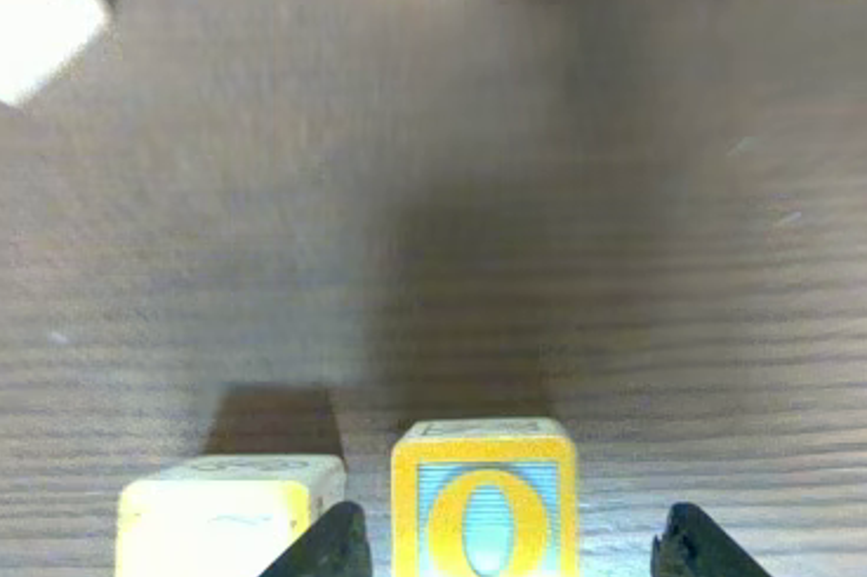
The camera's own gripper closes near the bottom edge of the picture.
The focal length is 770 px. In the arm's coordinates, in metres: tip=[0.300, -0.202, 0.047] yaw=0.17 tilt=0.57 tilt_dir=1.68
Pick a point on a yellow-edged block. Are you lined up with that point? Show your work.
Yellow-edged block: pixel (486, 469)
Where the gripper would land: (493, 508)
Error right in the image ≈ -0.002 m
Error up in the image ≈ 0.006 m
Image right, in the arm's axes = (cos(yaw), sin(yaw)) = (cos(0.17), sin(0.17)) = (0.986, 0.169)
Image up, in the arm's axes = (-sin(yaw), cos(yaw)) = (-0.169, 0.986)
Move = error right × image right + error up × image up = -0.002 × (0.986, 0.169) + 0.006 × (-0.169, 0.986) = (-0.003, 0.006) m
Target = tip + move = (0.300, -0.202) + (-0.003, 0.006) = (0.297, -0.196) m
Length of the move = √((-0.003)² + 0.006²) = 0.007 m
Lined up (within 0.02 m)? 0.007 < 0.02, so yes
